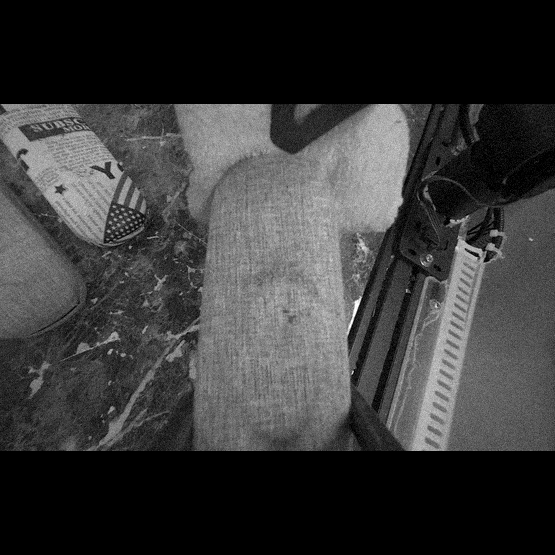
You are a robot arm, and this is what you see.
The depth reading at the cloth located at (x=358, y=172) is 10 cm.
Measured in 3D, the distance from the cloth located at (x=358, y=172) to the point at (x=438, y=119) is 37 cm.
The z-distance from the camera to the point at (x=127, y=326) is 18 cm.
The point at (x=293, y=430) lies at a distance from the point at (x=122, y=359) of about 17 cm.
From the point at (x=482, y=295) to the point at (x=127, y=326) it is 40 cm.
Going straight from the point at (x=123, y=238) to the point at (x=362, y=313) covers 24 cm.
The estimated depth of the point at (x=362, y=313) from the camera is 23 cm.
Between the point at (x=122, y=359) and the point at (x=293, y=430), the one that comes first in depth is the point at (x=293, y=430).
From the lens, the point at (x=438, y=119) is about 34 cm away.
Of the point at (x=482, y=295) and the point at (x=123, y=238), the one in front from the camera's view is the point at (x=123, y=238).
